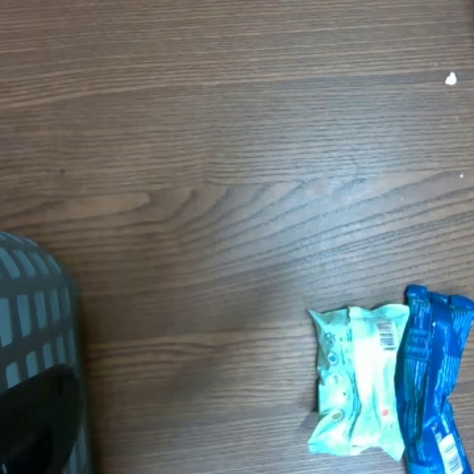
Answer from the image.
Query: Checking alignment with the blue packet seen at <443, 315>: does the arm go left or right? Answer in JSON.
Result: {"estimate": "right"}
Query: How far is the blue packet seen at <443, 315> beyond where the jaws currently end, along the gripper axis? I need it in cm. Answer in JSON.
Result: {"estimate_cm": 22.5}
